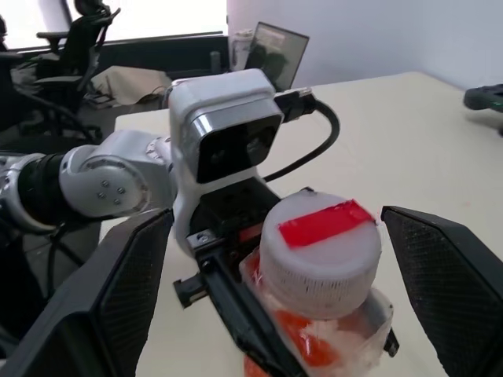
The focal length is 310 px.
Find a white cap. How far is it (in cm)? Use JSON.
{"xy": [322, 279], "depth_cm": 9.6}
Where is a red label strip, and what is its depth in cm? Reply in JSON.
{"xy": [311, 228], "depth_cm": 10.6}
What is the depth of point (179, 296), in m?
0.16
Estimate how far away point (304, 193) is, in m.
0.12
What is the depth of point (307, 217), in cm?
10.9
